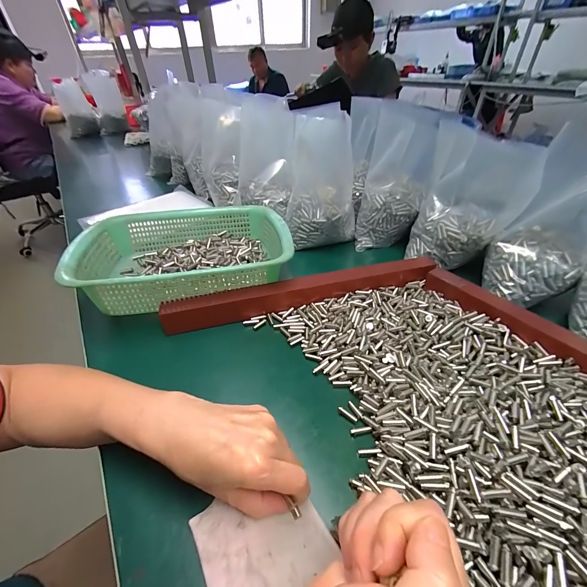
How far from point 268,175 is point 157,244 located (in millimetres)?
249

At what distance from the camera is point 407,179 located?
52.4 centimetres

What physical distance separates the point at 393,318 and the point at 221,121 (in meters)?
0.58

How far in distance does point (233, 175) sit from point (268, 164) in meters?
0.12

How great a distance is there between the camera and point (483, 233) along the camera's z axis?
40.8 centimetres

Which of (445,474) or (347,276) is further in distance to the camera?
(347,276)

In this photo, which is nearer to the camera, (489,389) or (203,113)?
(489,389)

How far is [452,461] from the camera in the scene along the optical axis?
232 mm

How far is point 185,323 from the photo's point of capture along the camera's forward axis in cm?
36.7

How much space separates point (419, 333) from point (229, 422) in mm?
254

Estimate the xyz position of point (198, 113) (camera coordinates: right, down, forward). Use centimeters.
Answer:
(-21.7, -41.2, 65.0)

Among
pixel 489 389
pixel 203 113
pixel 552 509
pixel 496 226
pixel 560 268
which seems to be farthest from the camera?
pixel 203 113

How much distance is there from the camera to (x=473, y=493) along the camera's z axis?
0.700ft

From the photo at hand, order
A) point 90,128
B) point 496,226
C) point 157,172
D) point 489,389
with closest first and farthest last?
point 489,389, point 496,226, point 157,172, point 90,128

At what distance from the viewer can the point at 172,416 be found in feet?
0.72

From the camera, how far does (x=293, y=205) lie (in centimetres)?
52.0

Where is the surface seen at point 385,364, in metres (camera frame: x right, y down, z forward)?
(0.100, 0.076, 0.308)

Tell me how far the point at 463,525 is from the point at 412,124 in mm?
466

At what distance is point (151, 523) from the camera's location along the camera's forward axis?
0.720 ft

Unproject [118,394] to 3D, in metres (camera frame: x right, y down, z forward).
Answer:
(-0.151, 0.087, 0.246)

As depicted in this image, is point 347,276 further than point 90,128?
No

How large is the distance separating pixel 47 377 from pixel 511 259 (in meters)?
0.55

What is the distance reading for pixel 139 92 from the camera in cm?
139.2
